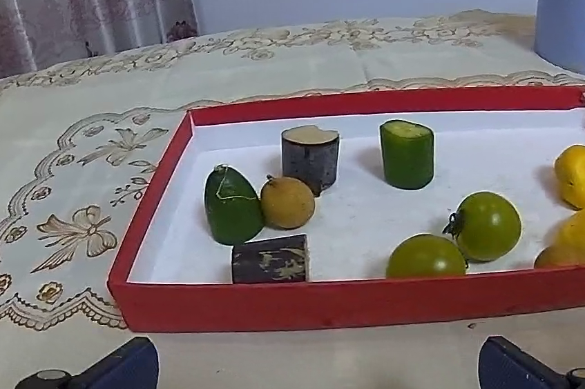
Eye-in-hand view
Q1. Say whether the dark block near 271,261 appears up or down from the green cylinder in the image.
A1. Down

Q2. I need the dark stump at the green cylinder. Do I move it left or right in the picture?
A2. Right

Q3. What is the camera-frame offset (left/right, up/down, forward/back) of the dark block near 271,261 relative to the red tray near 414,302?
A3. Left by 0.06 m, up by 0.02 m and forward by 0.00 m

